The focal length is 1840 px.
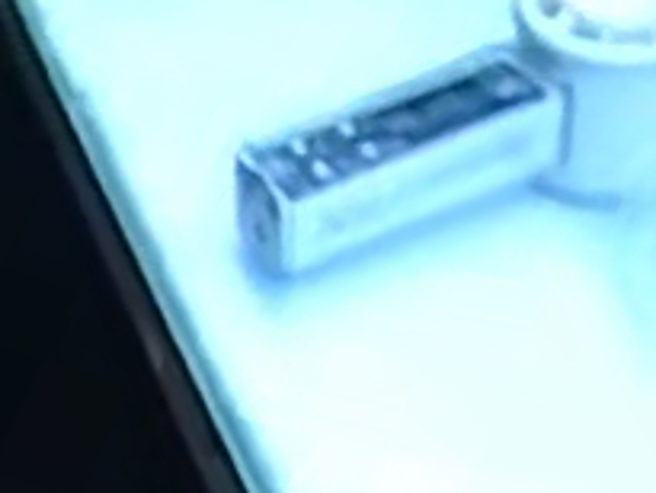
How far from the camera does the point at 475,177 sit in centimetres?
53.9

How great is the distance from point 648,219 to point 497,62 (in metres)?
0.068

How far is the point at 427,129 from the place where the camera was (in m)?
0.531

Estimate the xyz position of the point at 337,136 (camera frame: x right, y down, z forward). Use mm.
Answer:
(3, -31, 526)

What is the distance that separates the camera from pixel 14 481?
3.185ft

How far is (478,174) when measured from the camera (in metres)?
0.539

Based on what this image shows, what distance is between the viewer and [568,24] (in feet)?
1.735

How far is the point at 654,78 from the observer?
1.764ft

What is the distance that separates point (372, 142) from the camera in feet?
1.728

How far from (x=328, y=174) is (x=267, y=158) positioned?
0.70 inches

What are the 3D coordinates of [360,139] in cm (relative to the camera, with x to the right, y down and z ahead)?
(0.9, -3.0, 52.7)

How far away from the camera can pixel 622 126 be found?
0.547 metres

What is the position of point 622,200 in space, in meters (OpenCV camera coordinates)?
(0.088, -0.014, 0.565)

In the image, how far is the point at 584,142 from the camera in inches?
21.70
